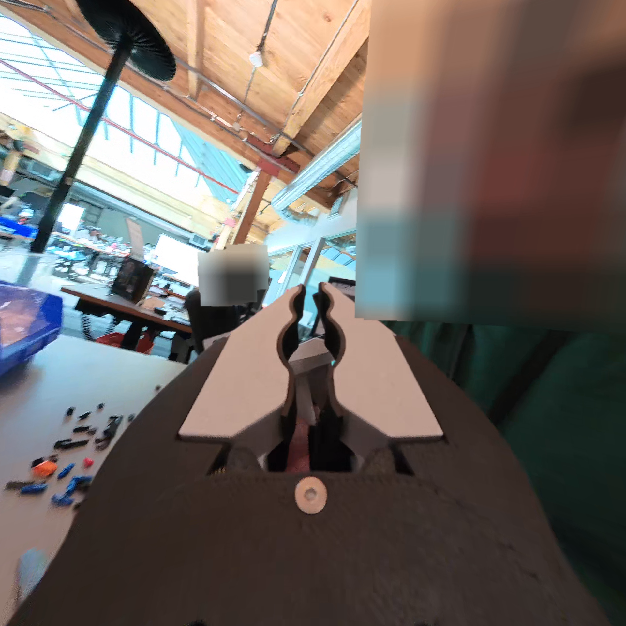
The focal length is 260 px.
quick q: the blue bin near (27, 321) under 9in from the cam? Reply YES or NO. NO
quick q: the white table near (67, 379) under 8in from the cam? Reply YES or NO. NO
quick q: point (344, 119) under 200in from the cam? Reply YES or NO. YES
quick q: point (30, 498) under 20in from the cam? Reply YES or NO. YES
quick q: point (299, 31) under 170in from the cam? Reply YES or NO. YES
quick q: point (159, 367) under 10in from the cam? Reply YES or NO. NO
